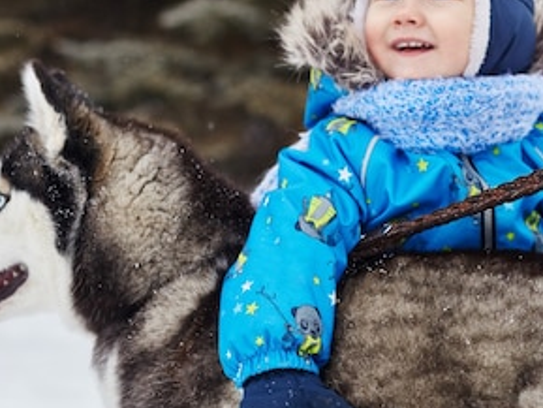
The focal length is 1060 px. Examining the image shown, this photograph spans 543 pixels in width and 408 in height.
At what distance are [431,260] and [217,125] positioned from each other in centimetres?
720

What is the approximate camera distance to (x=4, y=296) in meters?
3.13

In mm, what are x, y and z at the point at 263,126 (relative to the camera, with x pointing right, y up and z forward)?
(-65, 708, 9860)

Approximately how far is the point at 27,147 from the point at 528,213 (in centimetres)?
140

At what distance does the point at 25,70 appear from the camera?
301 centimetres

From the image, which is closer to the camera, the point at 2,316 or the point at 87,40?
the point at 2,316

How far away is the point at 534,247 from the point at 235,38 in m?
7.29

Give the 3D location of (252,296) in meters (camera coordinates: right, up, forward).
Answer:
(-0.04, -0.20, 2.33)

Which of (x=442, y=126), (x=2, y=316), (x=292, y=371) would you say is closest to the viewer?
(x=292, y=371)

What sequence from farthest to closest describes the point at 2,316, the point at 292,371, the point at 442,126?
1. the point at 2,316
2. the point at 442,126
3. the point at 292,371

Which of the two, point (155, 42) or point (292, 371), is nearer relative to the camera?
point (292, 371)

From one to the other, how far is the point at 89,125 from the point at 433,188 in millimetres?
999

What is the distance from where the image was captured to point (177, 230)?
9.64 ft

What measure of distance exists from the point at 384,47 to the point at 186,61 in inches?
252

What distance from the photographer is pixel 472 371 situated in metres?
2.12

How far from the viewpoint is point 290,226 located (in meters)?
2.43

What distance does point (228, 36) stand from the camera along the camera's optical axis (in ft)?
31.6

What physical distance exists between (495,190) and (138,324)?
1064mm

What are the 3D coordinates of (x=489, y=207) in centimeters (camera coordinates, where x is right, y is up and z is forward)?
(49, -1, 234)

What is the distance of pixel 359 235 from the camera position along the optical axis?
2571 millimetres

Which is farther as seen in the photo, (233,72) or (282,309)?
(233,72)

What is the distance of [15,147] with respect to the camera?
3104 millimetres

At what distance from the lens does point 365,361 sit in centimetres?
231
